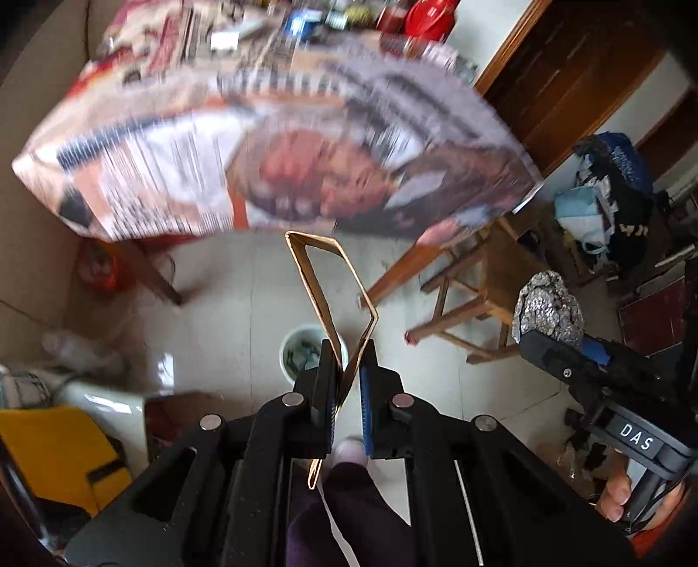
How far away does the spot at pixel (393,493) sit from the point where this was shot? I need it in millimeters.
714 mm.
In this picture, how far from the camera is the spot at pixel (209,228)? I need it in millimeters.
Approximately 347 mm.
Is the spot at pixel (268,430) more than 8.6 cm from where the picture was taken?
nope
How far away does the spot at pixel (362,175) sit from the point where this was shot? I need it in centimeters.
Somewhere near 28.7 cm.
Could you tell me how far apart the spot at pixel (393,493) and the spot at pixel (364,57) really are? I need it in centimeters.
My estimate is 117.7 cm.
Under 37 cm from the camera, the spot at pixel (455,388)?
nope
